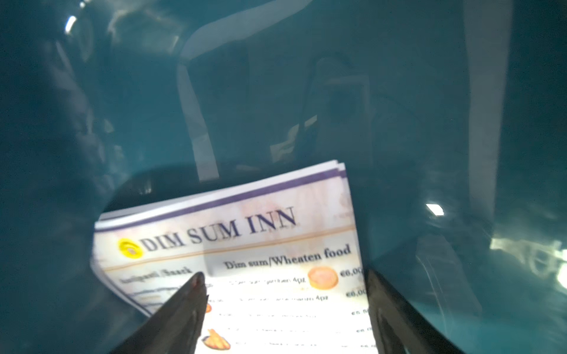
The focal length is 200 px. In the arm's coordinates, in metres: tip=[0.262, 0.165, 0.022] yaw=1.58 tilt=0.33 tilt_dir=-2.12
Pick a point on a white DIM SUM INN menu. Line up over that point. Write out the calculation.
White DIM SUM INN menu: at (268, 237)
Spot straight below the gripper: (287, 280)
Offset right in the image: about -0.009 m
Offset up in the image: about 0.022 m
Image right, in the arm's axes = (cos(yaw), sin(yaw)) = (cos(1.58), sin(1.58)) = (-0.009, 1.000)
Image up, in the arm's axes = (-sin(yaw), cos(yaw)) = (-1.000, -0.009)
Move = offset right * image right + offset up * image up = -0.009 * (-0.009, 1.000) + 0.022 * (-1.000, -0.009) = (-0.022, -0.009) m
Target = tip + move = (0.262, 0.165) + (-0.022, -0.009) = (0.240, 0.156) m
Length of the move = sqrt((-0.022)^2 + (-0.009)^2) = 0.024 m
Lined up before moving (within 0.02 m)? 0.024 >= 0.02, so no
